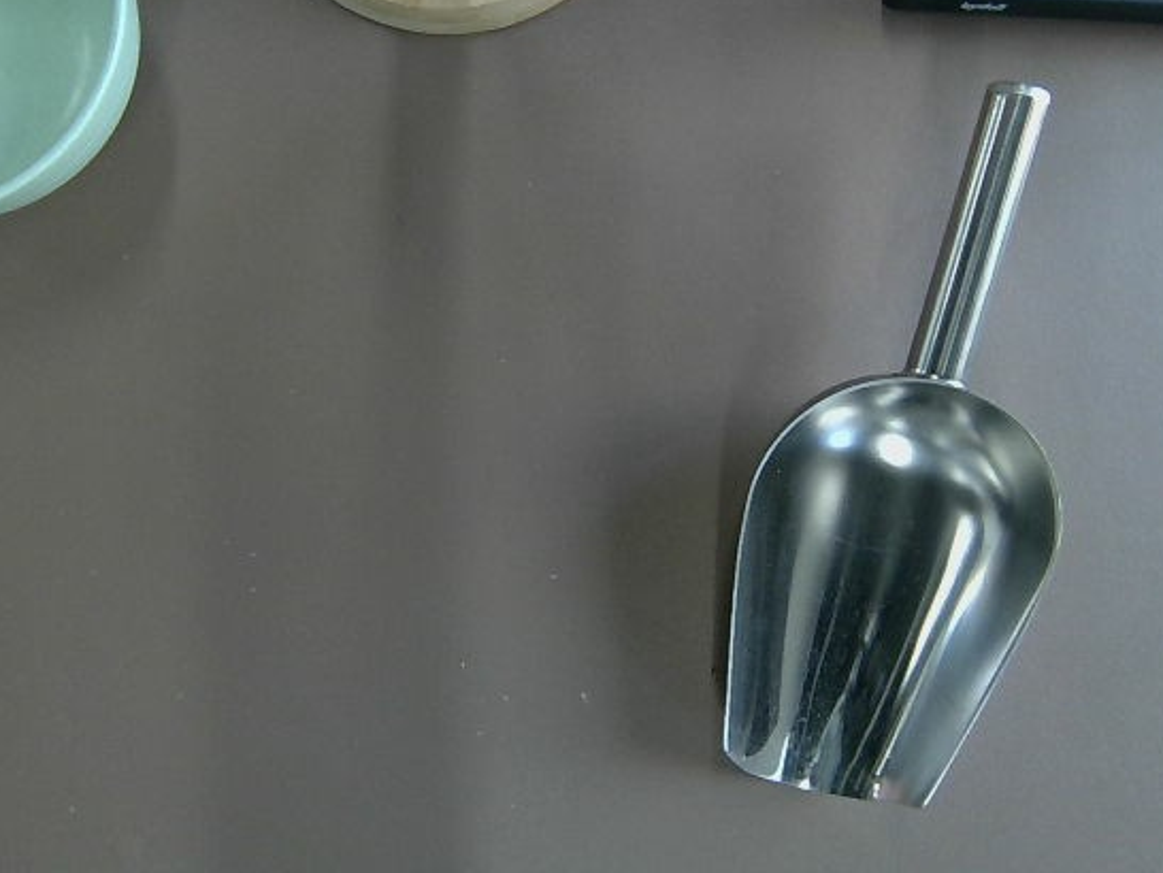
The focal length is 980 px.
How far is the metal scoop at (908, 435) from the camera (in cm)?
29.6
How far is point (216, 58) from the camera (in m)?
0.358
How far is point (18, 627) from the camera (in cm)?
34.4
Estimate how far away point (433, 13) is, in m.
0.350
